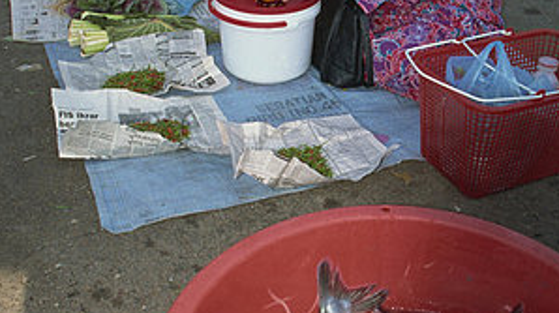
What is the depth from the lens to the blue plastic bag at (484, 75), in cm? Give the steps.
Opposite edges: (446, 82), (525, 82)
Actual size across the view ~ 29.1 cm
Size in pixels = 525 - 446 = 79 px
Focal length ~ 650 px
Depth = focal length * actual size / size in pixels = 650 * 29.1 / 79 = 239.4 cm
